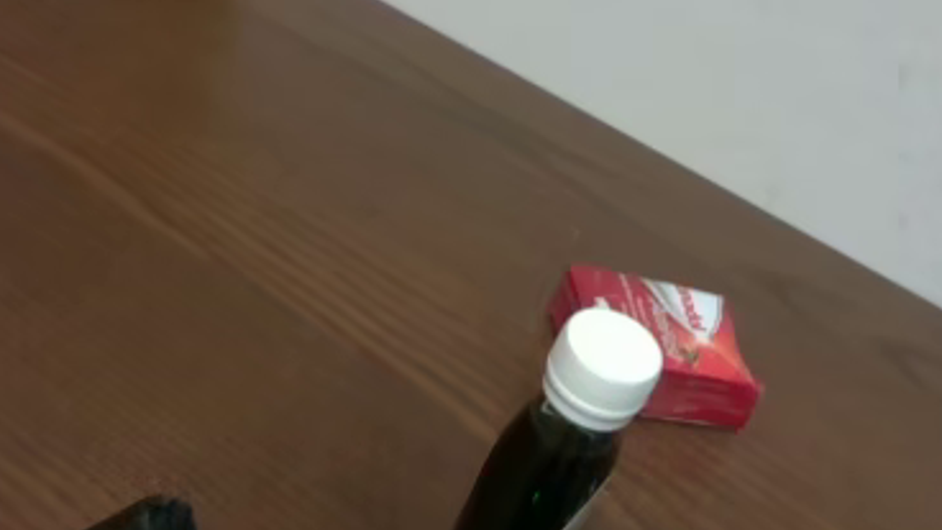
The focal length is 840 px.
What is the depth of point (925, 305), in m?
0.600
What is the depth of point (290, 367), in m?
0.329
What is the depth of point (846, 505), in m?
0.388
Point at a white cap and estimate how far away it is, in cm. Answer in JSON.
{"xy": [602, 372], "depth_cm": 21.7}
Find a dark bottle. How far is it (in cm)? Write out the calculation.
Position in the image: (551, 462)
Opposite edges: (497, 445), (591, 498)
Size in pixels = √((591 − 497)² + (498 − 445)²) = 108 px
True size ≈ 3.1 cm
Depth = focal length × true size / size in pixels = 840 × 3.1 / 108 = 24.1 cm
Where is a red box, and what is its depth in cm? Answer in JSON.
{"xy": [710, 390], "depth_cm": 37.6}
